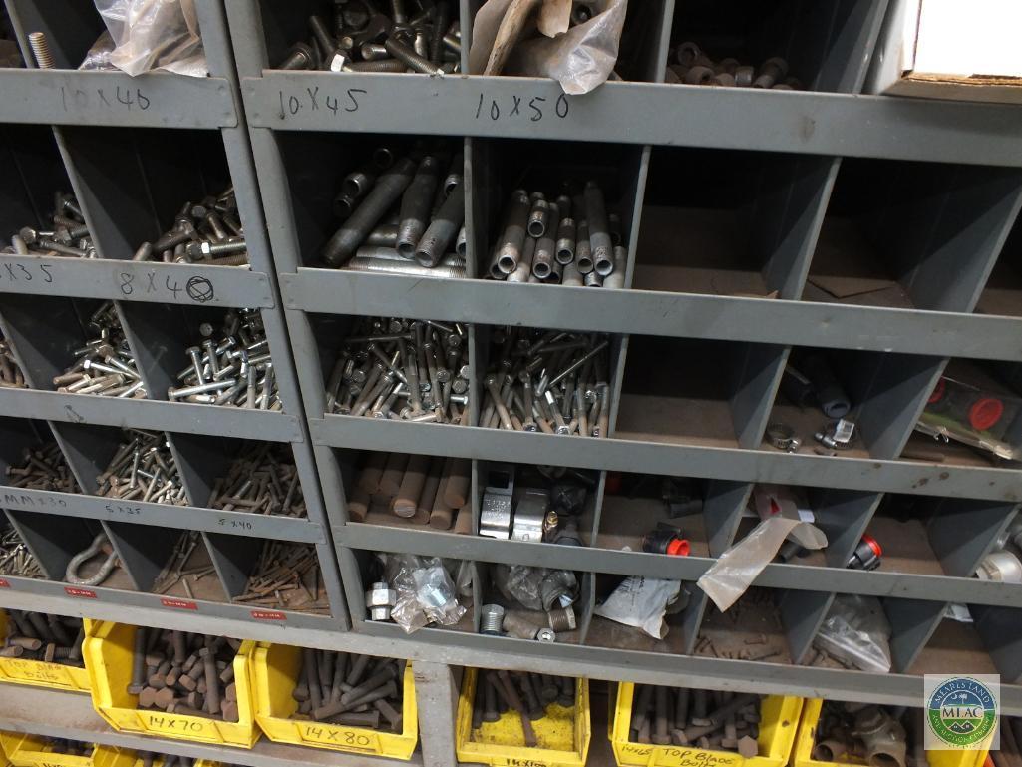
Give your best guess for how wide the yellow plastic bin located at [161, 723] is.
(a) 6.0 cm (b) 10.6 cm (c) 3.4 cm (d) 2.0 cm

b

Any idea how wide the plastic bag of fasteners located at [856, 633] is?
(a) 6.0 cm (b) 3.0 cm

a

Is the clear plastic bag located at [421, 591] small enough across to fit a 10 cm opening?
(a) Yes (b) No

a

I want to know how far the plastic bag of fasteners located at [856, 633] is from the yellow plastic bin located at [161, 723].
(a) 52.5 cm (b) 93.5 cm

a

